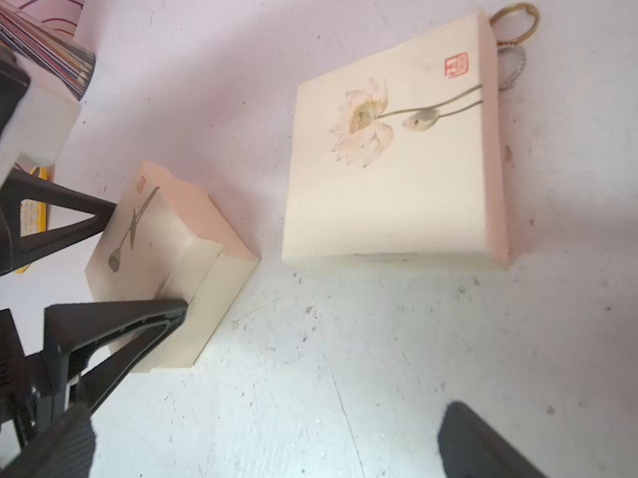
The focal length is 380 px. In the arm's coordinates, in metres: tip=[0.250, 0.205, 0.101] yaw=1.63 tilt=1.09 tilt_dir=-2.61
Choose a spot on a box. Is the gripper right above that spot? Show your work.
Box: pixel (394, 193)
Going straight down, the gripper lands at: (414, 417)
Gap right in the image: about 0.020 m, ignoring height (the point only appears left of the landing spot because of the viewpoint)
Gap up in the image: about 0.077 m
Image right, in the arm's axes = (cos(yaw), sin(yaw)) = (cos(1.63), sin(1.63)) = (-0.059, 0.998)
Image up, in the arm's axes = (-sin(yaw), cos(yaw)) = (-0.998, -0.059)
Move = gap right * image right + gap up * image up = 0.020 * (-0.059, 0.998) + 0.077 * (-0.998, -0.059) = (-0.078, 0.015) m
Goal = tip + move = (0.250, 0.205) + (-0.078, 0.015) = (0.172, 0.220) m
Distance to move = sqrt((-0.078)^2 + 0.015^2) = 0.079 m
Lined up (within 0.02 m)? 0.079 >= 0.02, so no
